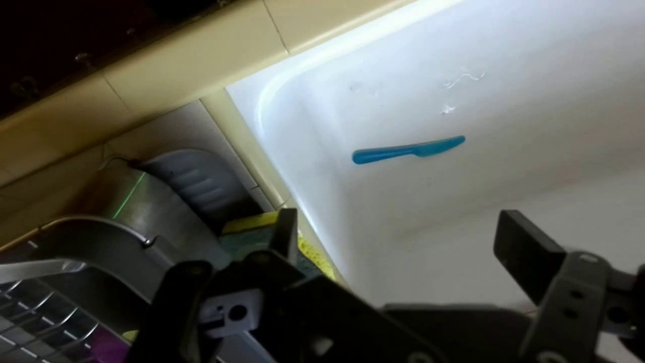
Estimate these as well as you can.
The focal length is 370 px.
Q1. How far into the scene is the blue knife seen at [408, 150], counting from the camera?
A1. Approx. 56.7 centimeters.

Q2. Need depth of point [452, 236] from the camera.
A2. Approx. 66.4 centimeters.

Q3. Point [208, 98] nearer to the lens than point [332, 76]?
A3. Yes.

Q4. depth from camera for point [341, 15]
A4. Approx. 29.1 centimeters.

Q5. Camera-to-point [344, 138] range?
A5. Approx. 55.5 centimeters.

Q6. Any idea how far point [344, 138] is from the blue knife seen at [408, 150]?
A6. Approx. 10.0 centimeters.

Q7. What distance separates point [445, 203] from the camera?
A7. Approx. 62.6 centimeters.

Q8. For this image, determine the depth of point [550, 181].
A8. Approx. 60.3 centimeters.

